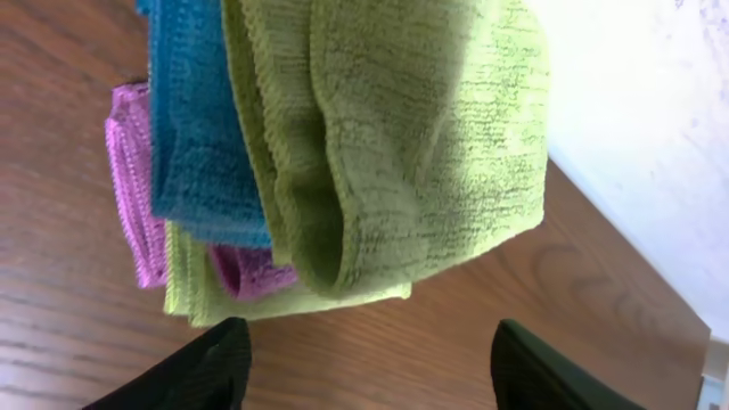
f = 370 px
With depth held fixed, what translation aligns the gripper with the cloth at pixel 422,136 (centimeters)? Format: JSON Count right and up as positive.
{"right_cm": 2.0, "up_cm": 3.7}

Quick check: fingertips to the cloth at pixel 422,136, along the approach axis, how far (centimeters)? Format: JSON
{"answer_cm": 5.5}

